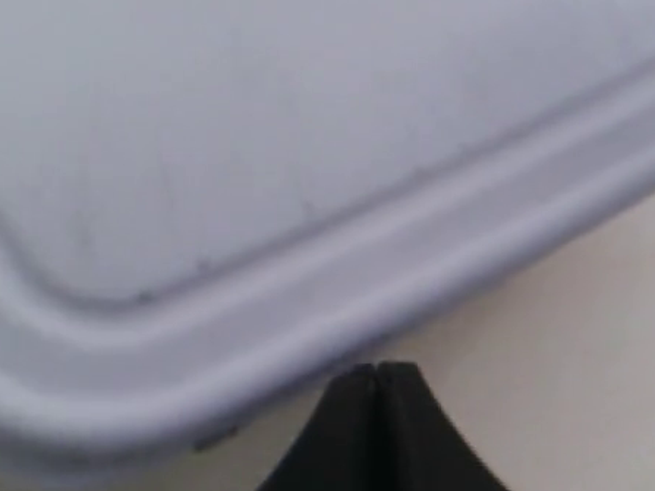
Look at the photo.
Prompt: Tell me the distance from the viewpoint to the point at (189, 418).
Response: 0.076 meters.

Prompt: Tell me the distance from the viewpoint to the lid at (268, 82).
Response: 0.079 meters.

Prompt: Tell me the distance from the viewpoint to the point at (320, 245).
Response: 0.081 meters.

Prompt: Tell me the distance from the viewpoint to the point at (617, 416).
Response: 0.164 meters.

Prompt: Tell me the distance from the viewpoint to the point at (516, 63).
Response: 0.087 meters.

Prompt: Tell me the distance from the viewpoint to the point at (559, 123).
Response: 0.089 meters.

